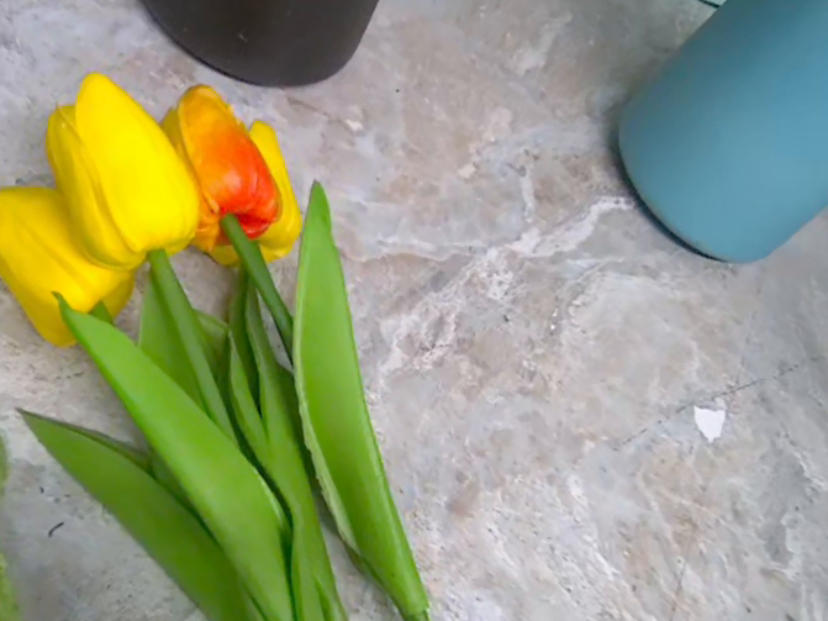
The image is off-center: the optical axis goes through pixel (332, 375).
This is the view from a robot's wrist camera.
### Taking the camera as the origin, where is the yellow bloom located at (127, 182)? Express it as x, y, z in metres along x right, y up, z backward.
-0.049, 0.052, -0.211

